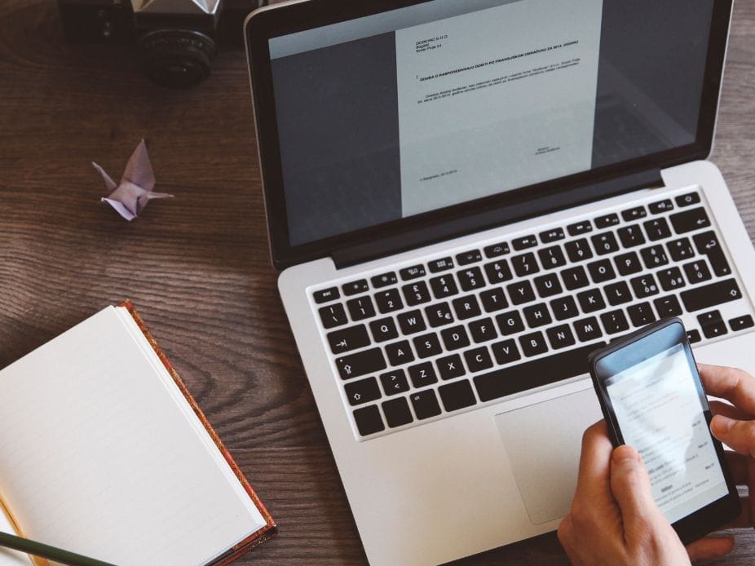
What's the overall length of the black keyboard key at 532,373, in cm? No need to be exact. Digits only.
8

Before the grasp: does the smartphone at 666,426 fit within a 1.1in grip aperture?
no

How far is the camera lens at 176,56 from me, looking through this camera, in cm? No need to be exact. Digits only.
94

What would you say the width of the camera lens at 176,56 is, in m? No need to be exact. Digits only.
0.05

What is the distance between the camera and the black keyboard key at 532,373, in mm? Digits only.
902

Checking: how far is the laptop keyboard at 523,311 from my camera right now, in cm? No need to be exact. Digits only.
91

